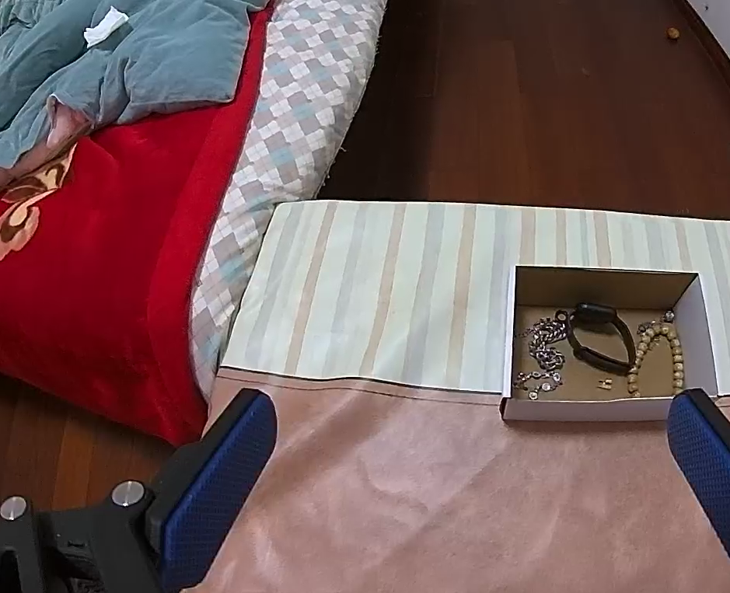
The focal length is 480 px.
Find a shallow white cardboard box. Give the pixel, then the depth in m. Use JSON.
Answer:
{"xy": [698, 325], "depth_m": 0.346}

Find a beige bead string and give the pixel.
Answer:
[657,359]

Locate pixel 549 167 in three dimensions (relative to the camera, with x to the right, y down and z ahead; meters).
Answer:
(0.458, -0.325, 1.102)

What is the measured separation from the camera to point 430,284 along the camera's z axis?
48.5cm

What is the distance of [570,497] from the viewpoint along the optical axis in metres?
0.357

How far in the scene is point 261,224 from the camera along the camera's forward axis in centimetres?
55.9

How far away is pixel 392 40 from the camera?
149.9 cm

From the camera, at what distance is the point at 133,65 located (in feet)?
2.077

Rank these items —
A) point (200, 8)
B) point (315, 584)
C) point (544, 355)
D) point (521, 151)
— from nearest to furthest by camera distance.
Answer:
point (315, 584) < point (544, 355) < point (200, 8) < point (521, 151)

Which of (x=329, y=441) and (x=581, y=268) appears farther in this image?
(x=329, y=441)

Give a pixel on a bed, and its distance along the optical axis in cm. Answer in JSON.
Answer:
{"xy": [101, 113], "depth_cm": 67.2}

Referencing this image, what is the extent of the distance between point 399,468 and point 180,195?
395 mm

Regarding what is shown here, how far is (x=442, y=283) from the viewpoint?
48.2cm

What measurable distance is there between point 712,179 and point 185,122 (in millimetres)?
1230

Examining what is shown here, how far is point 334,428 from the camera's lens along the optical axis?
1.409 feet

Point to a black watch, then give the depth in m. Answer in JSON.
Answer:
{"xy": [598, 336], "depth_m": 0.420}

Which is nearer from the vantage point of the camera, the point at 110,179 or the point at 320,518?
the point at 320,518

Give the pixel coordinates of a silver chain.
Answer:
(543,347)

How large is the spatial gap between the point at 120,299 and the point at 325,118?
37.8 centimetres

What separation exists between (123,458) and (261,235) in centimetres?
73.0

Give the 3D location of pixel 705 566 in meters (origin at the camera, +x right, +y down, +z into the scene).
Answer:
(0.277, 0.252, 0.289)

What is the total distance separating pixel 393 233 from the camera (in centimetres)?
52.8
